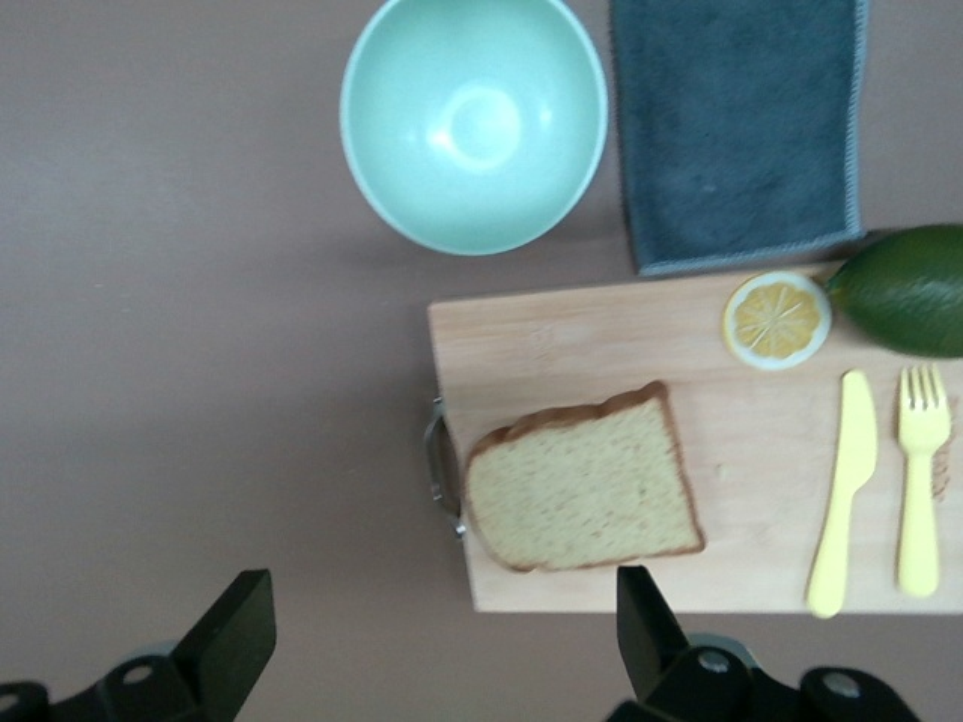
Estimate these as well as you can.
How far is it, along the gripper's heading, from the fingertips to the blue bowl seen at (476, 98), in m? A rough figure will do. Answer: 0.18 metres
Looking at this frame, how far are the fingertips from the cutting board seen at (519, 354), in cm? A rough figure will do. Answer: 22 centimetres
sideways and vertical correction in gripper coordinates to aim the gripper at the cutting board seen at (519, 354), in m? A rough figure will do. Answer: 0.03 metres right and 0.04 metres up
